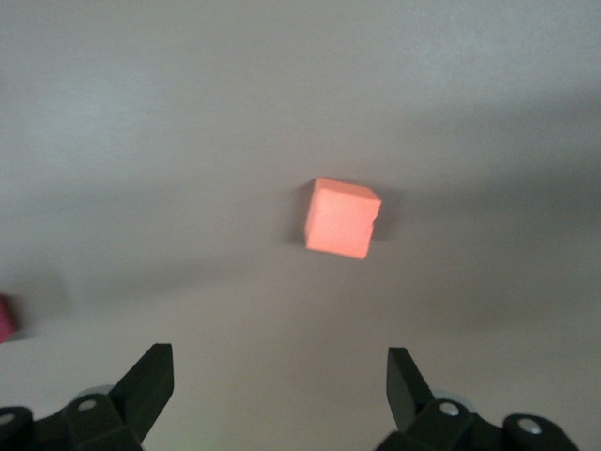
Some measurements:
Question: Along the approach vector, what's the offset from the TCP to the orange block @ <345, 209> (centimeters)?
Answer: 19.1 cm.

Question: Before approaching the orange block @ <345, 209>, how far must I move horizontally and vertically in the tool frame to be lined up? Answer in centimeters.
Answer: 5.0 cm to the right / 6.5 cm up.

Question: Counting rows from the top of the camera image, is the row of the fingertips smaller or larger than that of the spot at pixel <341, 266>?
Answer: Larger.

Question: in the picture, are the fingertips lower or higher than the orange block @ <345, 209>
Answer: Lower.

